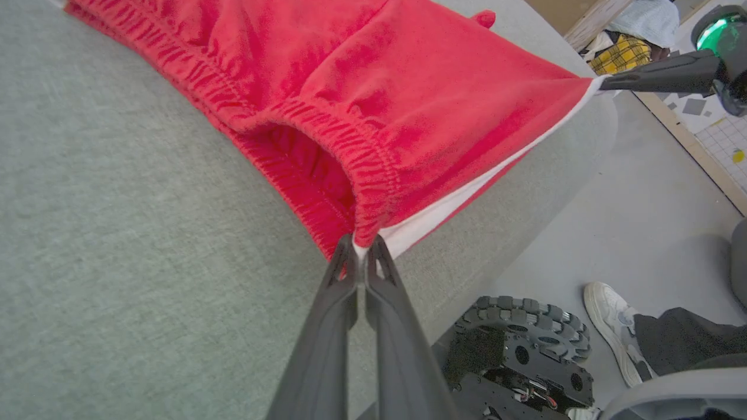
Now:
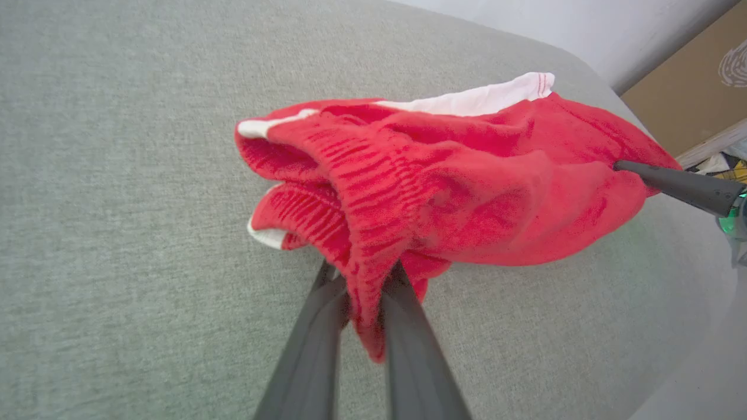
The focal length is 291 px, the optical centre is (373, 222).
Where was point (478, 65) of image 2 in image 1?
out of view
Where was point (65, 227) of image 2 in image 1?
out of view
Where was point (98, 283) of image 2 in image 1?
out of view
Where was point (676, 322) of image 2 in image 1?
[553, 140]
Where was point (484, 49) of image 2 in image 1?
out of view
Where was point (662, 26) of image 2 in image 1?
out of view
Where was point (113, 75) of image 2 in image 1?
out of view
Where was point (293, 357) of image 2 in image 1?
on the gripper
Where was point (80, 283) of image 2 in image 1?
out of view
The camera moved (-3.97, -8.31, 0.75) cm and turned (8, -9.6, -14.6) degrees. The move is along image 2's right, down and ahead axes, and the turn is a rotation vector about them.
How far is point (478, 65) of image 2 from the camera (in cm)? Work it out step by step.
In image 1: out of view, so can't triangulate
Depth ~ 31.4 cm
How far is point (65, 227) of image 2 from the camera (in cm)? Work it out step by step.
In image 1: out of view, so can't triangulate
Depth ~ 11.5 cm
